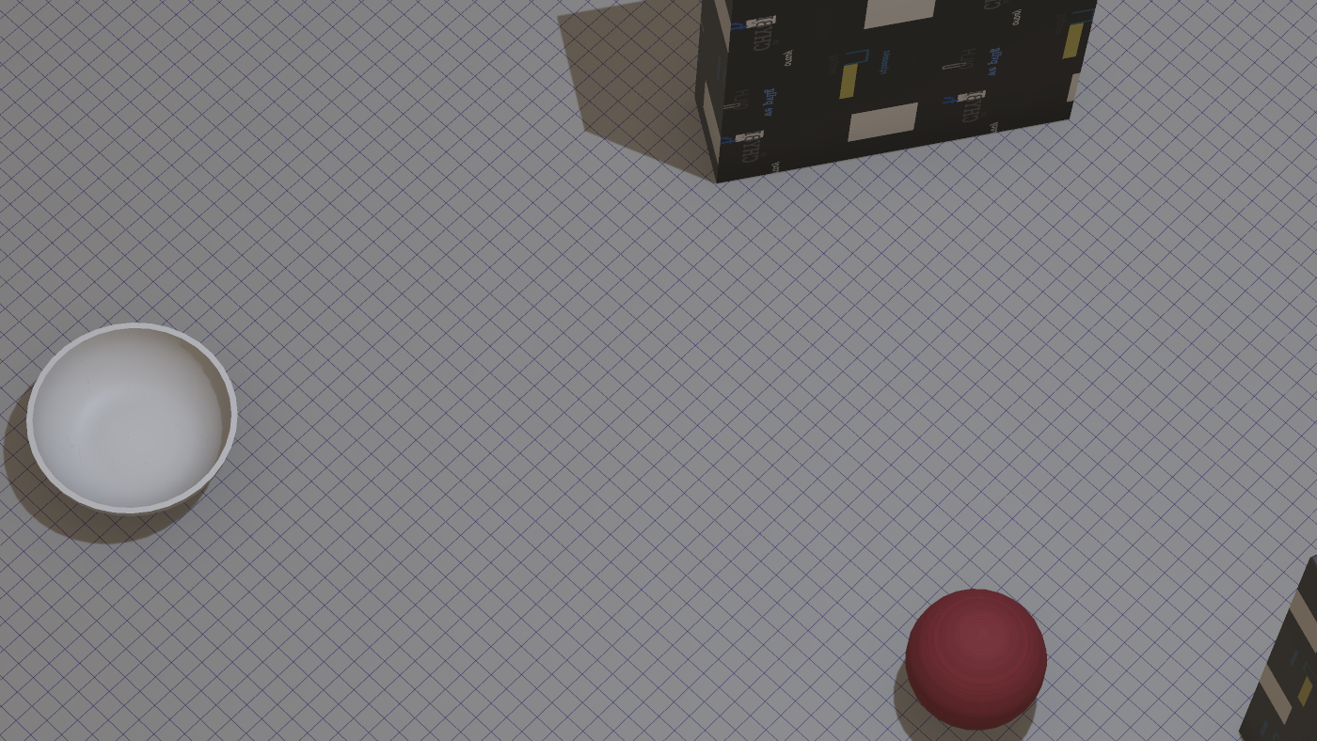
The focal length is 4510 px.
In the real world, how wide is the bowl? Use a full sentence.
In reality, the bowl is 0.1 metres wide.
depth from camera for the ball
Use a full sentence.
From where the picture was taken, the ball is about 2.1 metres away.
